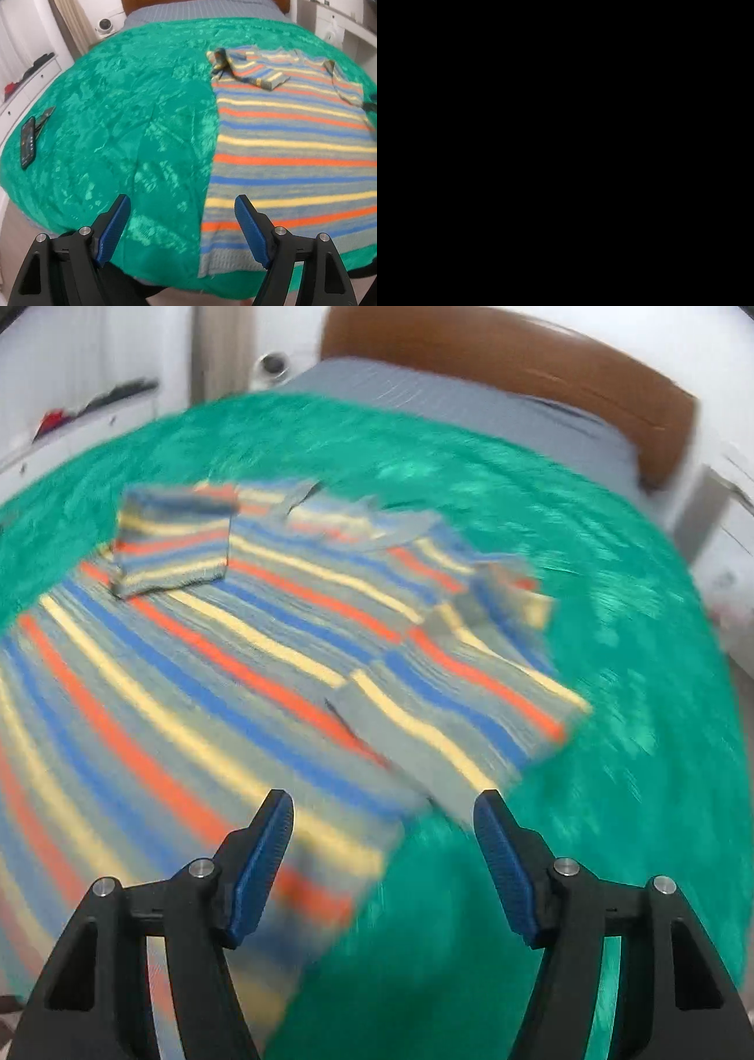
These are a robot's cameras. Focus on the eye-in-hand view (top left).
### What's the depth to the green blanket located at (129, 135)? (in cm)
26 cm

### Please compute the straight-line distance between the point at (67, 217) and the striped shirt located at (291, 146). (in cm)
35 cm

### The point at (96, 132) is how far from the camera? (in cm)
28 cm

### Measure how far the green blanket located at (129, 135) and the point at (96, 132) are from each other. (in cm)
8 cm

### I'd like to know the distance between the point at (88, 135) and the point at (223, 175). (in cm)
25 cm

